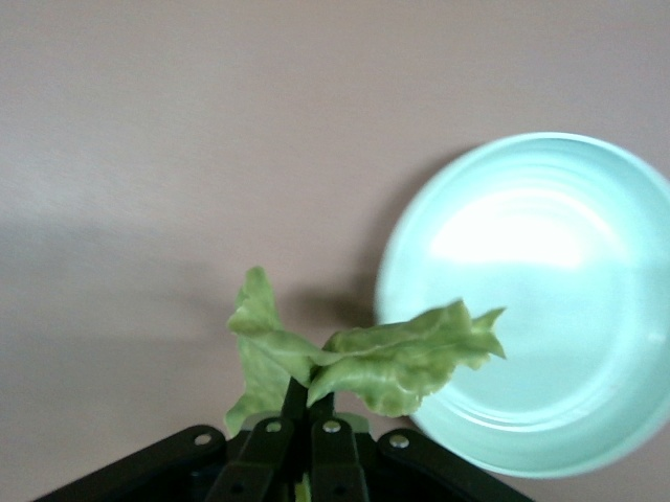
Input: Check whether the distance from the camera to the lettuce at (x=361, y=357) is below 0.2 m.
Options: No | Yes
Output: Yes
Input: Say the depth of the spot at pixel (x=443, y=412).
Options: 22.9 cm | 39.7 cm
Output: 22.9 cm
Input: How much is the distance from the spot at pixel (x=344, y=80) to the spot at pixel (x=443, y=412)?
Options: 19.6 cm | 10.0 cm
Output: 19.6 cm
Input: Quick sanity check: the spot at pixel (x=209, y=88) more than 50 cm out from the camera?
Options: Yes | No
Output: No
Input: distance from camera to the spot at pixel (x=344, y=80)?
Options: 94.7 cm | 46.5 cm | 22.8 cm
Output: 22.8 cm
